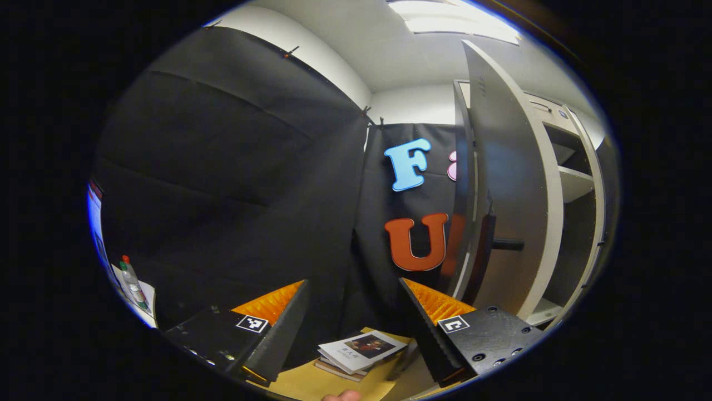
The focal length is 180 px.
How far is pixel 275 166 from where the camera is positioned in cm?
57.3

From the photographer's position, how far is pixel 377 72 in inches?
58.17

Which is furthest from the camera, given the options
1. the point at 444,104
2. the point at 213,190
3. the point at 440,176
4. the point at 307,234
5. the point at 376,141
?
the point at 444,104

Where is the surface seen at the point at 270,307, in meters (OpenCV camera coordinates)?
(-0.058, 0.081, 0.092)

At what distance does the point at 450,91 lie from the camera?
1.315 meters

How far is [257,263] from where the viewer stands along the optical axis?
528 mm

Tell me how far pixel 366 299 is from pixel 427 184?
76.3 cm

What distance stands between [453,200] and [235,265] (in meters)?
0.958

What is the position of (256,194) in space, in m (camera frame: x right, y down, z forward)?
(-0.328, -0.032, 0.527)

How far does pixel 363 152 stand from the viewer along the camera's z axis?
1.025 metres

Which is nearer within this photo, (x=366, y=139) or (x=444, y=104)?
(x=366, y=139)

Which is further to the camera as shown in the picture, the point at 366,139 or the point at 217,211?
the point at 366,139

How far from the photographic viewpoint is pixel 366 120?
104.1 cm

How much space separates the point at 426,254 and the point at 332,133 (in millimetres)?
789

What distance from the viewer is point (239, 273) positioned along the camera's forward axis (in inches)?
18.60

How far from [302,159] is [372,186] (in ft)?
1.463

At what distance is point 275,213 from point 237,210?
0.143 metres

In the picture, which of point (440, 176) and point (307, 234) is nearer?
point (307, 234)

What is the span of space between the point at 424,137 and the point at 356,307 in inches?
45.57

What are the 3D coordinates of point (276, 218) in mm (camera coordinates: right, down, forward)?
(-282, 63, 592)

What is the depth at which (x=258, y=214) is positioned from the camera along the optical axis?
536 mm

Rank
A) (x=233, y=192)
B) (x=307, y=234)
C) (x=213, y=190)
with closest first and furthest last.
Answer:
1. (x=213, y=190)
2. (x=233, y=192)
3. (x=307, y=234)

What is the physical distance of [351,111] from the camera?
0.880 metres
